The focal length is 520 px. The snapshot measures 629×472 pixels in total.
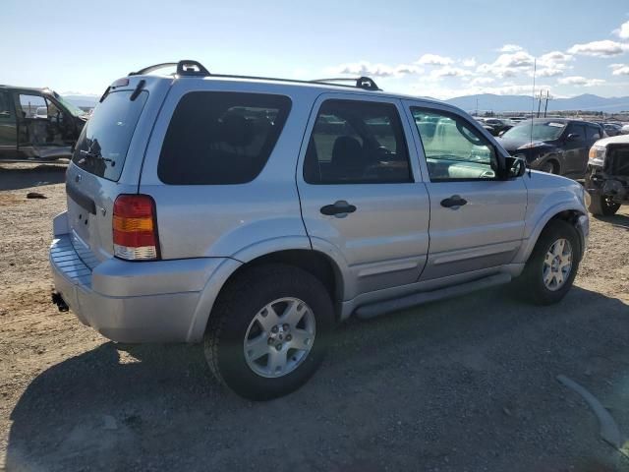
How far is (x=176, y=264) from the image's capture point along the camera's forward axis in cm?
266

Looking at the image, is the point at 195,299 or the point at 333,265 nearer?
the point at 195,299

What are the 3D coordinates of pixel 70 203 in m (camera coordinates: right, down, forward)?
(-1.63, -0.22, 3.44)

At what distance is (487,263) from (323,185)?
1.85 m

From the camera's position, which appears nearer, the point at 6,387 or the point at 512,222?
the point at 6,387

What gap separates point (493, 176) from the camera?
417 centimetres

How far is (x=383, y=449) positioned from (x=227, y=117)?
2.00 metres

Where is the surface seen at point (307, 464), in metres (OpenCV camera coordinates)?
(-0.04, 1.16, 2.62)

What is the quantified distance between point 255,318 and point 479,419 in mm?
1452

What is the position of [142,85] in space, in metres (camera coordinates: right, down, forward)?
(-0.97, -0.85, 2.91)

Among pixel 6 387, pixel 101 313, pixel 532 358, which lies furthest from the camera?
pixel 532 358

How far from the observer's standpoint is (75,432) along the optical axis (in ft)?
9.17

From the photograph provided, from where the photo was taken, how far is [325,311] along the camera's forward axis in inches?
128

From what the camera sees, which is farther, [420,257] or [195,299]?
[420,257]

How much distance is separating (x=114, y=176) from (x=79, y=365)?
1491 millimetres

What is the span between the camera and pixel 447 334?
418 cm

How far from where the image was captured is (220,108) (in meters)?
2.87

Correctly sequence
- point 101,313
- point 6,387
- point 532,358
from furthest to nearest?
point 532,358 > point 6,387 > point 101,313

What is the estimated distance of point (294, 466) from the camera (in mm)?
2611

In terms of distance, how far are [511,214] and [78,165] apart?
3.30 m

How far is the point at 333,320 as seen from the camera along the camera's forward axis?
3.33 m

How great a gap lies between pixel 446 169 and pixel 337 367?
5.55 feet

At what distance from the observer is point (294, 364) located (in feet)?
10.6
